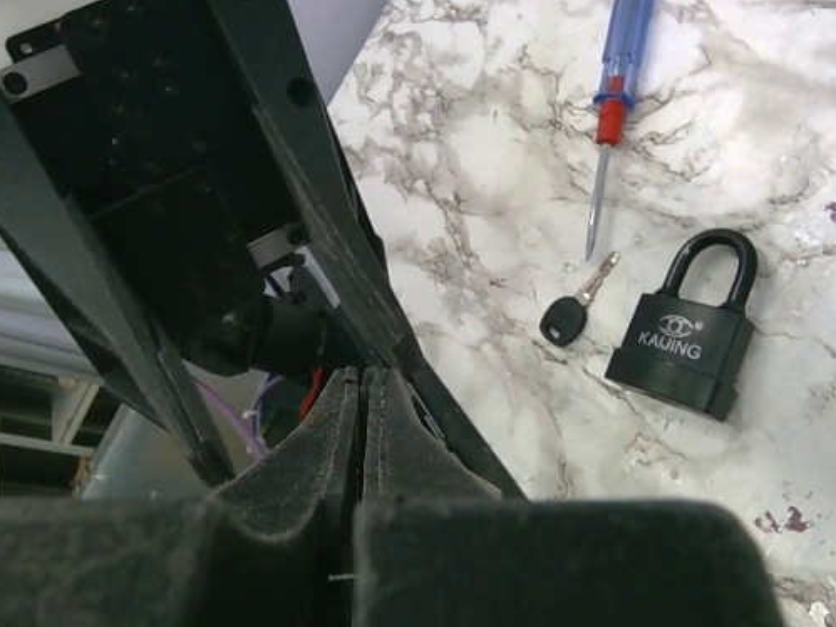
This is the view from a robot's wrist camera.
Query: Going by the picture, should the padlock be shifted right or left to make it less off-centre?
Result: Left
Query: When the key at column 563, row 324 is dragged toward the photo's centre, which side of it leads, left or right?
Result: Left
